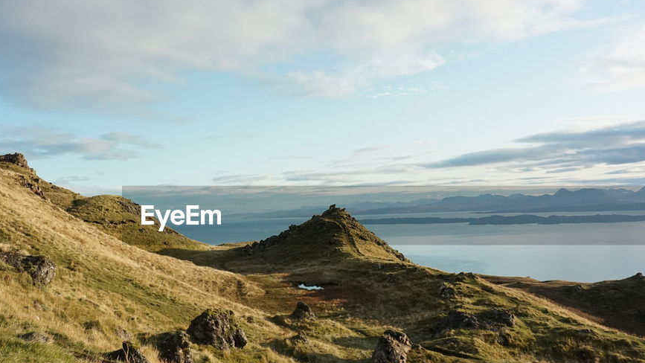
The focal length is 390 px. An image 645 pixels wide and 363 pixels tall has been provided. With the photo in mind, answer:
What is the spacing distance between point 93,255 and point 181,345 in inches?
892

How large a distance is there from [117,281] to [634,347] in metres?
42.4

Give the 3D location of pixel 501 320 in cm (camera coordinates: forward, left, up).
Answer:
(3960, -1683, -1360)

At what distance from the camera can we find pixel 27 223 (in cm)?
3475

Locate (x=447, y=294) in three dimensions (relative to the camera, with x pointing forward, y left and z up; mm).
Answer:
(47817, -14346, -13645)

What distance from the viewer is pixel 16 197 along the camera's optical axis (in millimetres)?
47417

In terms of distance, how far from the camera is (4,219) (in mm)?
33331

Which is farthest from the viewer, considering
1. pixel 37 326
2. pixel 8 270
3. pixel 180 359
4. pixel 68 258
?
pixel 68 258

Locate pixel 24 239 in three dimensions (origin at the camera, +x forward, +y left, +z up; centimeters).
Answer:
(3051, 2616, -511)

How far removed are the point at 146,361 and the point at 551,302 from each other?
5759 cm

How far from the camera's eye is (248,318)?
32.9m

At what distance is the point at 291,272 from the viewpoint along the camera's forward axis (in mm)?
73797

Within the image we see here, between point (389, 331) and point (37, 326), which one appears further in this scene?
point (389, 331)

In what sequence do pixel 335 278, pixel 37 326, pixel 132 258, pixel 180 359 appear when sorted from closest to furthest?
pixel 37 326
pixel 180 359
pixel 132 258
pixel 335 278

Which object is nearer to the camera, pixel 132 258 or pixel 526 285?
pixel 132 258

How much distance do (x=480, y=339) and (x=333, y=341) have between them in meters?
12.7

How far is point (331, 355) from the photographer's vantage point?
28924 millimetres

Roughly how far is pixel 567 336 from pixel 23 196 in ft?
222

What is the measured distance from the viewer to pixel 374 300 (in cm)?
5167

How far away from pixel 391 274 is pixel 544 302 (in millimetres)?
18932

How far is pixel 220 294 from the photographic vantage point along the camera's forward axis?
4760 cm

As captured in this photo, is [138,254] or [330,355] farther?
[138,254]

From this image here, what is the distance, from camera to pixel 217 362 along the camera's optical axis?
63.6 ft
